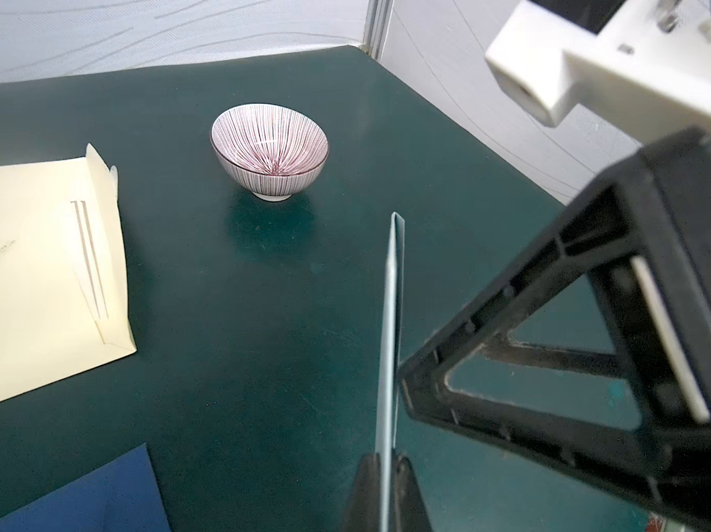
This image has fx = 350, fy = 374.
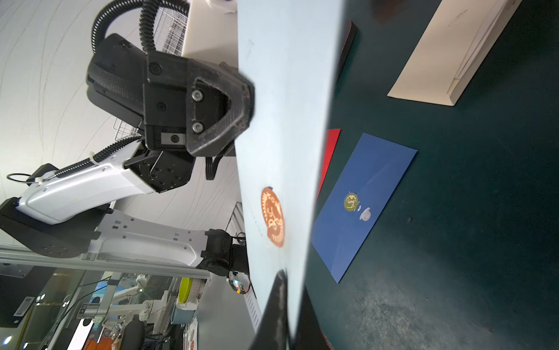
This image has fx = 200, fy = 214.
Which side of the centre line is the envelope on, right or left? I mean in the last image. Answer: right
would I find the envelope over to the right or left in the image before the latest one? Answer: left
